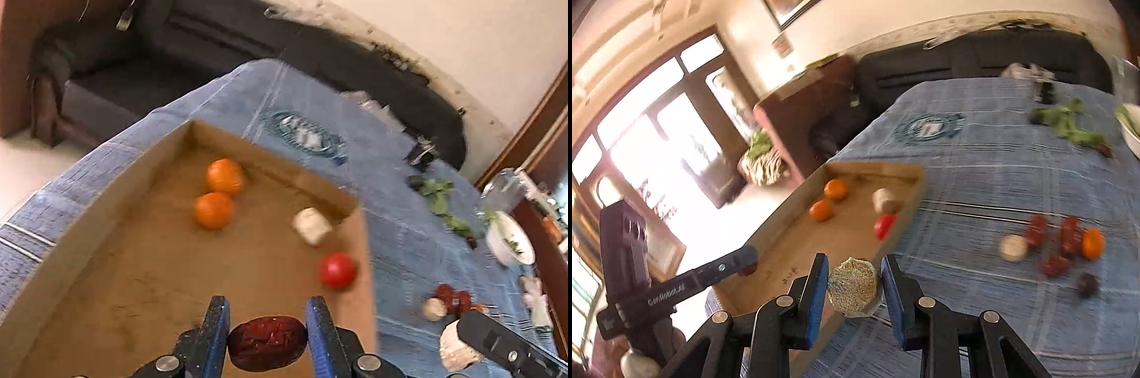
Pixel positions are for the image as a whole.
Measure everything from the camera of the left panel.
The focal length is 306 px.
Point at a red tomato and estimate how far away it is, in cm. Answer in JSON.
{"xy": [337, 269], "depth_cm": 25.5}
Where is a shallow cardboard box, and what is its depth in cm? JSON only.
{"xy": [110, 289], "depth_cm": 17.7}
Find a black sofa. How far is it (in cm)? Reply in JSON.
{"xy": [220, 40], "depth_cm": 125.9}
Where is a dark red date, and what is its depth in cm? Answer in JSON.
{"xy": [267, 348], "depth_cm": 10.2}
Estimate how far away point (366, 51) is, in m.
1.259
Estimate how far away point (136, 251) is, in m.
0.206
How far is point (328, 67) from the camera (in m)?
1.262
